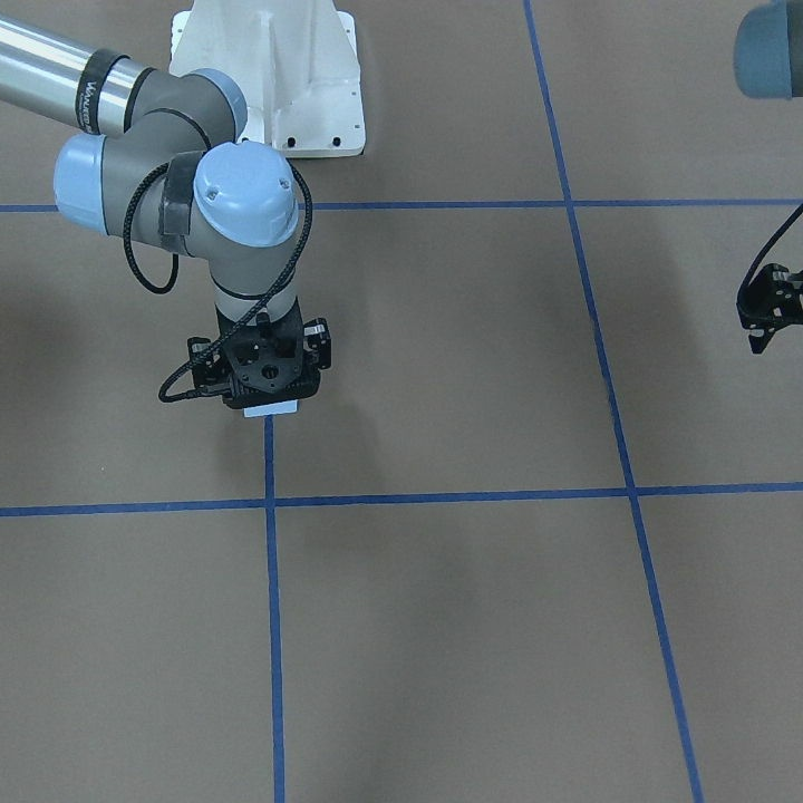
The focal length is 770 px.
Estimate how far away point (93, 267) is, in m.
0.947
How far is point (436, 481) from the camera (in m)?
0.857
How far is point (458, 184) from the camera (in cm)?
102.7
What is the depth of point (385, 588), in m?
0.802
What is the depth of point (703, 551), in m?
0.839
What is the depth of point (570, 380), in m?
0.916
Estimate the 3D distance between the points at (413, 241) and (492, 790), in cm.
63.3
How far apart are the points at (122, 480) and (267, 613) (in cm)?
21.6
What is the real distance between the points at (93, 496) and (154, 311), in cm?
23.6
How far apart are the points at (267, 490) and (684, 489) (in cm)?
46.8
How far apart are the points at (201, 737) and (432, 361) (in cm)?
48.1
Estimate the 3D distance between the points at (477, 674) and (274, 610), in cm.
21.4
